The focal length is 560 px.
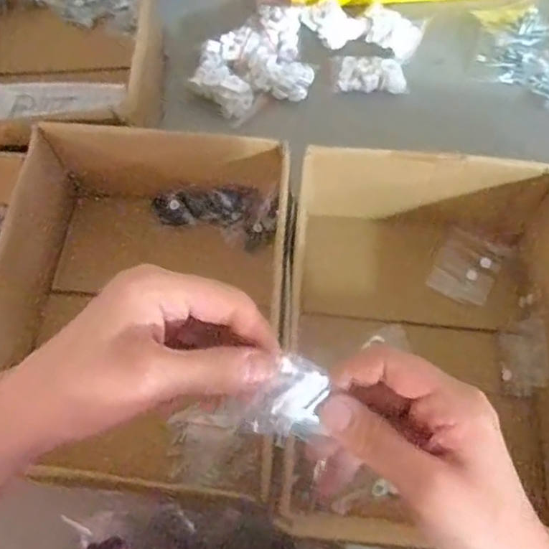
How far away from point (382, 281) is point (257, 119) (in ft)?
0.815

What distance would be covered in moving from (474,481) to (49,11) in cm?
72.1

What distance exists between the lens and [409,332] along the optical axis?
559mm

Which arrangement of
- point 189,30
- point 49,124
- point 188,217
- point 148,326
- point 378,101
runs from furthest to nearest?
1. point 189,30
2. point 378,101
3. point 188,217
4. point 49,124
5. point 148,326

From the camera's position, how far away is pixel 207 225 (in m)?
0.609

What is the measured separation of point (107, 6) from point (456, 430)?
2.261 ft

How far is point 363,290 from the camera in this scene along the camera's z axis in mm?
581

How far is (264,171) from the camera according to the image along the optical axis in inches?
22.53

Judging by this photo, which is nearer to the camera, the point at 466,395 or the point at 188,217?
the point at 466,395

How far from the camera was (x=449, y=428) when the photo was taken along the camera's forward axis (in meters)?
0.279

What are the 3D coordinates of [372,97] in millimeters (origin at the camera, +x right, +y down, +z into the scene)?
(119, -215, 669)

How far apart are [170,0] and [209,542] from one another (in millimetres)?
658

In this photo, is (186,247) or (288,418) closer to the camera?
(288,418)

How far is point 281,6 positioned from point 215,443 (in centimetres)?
52.7

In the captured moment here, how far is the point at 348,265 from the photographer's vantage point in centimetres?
59.1

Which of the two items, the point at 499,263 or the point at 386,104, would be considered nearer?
the point at 499,263

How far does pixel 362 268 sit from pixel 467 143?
0.203 m

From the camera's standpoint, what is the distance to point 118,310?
27.3cm

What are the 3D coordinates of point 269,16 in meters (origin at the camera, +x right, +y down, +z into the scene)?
(-0.006, -0.332, 0.699)

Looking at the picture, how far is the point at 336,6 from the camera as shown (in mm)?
699

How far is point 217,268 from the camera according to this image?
0.622 metres

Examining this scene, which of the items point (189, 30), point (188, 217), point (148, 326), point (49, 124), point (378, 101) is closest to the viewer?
point (148, 326)

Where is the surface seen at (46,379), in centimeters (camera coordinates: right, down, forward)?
(-10.4, 4.7, 26.3)
